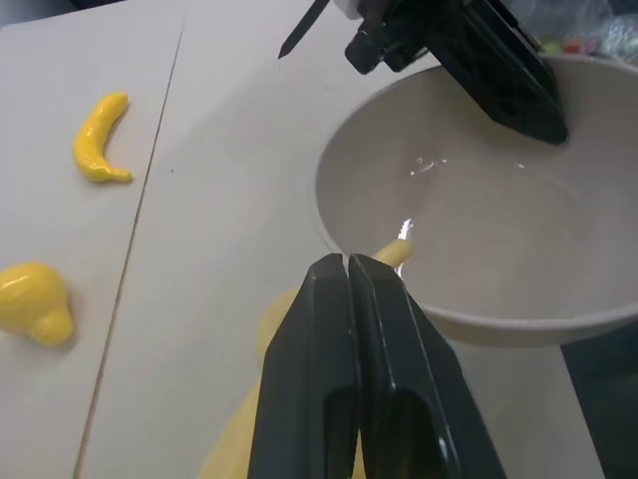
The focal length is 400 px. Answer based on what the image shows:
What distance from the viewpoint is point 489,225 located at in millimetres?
177

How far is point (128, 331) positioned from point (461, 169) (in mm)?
226

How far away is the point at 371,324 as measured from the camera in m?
0.066

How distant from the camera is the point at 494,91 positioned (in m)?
0.164

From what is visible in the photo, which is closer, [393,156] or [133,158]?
[393,156]

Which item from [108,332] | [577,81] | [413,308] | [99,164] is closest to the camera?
[413,308]

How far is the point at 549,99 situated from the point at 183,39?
1.692ft

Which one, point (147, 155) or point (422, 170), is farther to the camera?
point (147, 155)

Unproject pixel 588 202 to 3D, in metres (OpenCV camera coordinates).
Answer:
(0.110, -0.016, 0.158)

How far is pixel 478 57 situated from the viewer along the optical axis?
6.47 inches

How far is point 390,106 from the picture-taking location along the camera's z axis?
0.579ft

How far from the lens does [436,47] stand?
0.173m

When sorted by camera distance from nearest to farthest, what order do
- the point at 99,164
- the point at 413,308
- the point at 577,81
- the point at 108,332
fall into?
the point at 413,308
the point at 577,81
the point at 108,332
the point at 99,164

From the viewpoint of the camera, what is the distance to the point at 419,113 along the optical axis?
181 millimetres

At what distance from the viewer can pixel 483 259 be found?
173 millimetres

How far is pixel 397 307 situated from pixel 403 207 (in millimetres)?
129

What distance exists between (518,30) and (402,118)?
5.8 centimetres

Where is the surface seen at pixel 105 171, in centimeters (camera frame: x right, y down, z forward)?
(-19.5, -6.4, 35.5)

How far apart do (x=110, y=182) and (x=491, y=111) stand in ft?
1.090

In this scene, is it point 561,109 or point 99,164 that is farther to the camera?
point 99,164

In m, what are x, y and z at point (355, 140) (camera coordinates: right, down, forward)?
(0.016, -0.046, 0.178)

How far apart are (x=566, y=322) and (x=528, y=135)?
105mm

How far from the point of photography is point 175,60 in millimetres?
493
